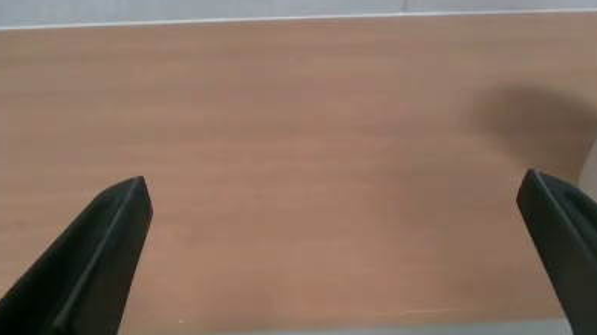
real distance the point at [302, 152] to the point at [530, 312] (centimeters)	25.1
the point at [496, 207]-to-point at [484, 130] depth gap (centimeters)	9.5
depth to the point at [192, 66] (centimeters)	64.9
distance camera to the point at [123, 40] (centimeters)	71.7
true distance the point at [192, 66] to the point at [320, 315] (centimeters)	41.2
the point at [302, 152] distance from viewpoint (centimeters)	49.7
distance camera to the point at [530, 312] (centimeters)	34.4
